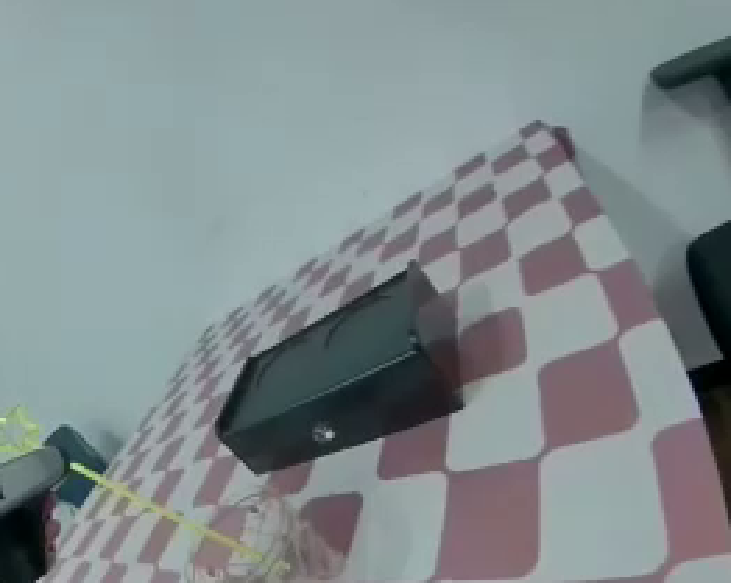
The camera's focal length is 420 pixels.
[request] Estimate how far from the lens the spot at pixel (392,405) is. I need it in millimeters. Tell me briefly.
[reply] About 361 mm.
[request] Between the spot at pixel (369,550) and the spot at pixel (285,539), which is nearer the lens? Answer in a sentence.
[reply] The spot at pixel (285,539) is in front.
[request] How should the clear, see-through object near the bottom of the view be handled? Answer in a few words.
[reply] Gently, without squeezing hard
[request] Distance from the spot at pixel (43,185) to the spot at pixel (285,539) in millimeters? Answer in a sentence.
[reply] It comes to 1261 mm.
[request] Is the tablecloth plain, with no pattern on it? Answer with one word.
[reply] No
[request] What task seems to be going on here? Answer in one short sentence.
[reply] A thin yellow stick seems to be being moved at a clear, see-through object on the table.
